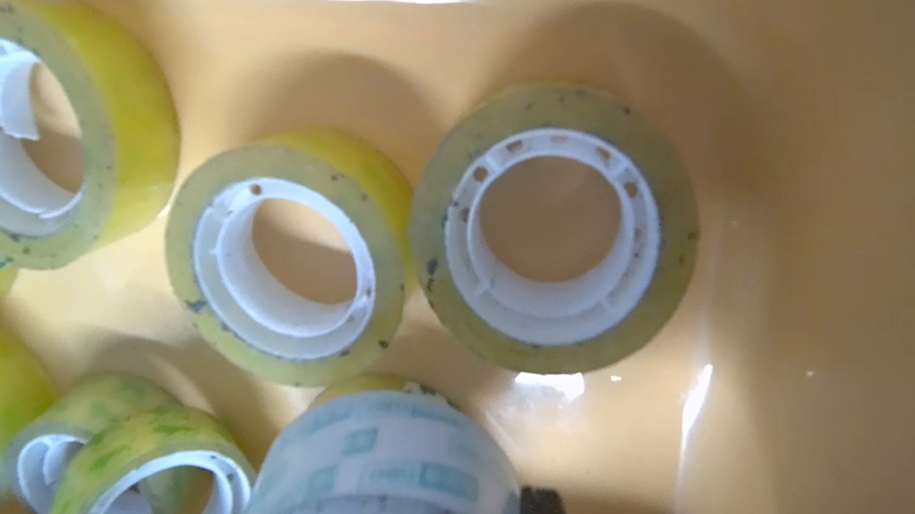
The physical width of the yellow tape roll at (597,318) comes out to 5 centimetres.
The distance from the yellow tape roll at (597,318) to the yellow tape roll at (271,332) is 6 centimetres.
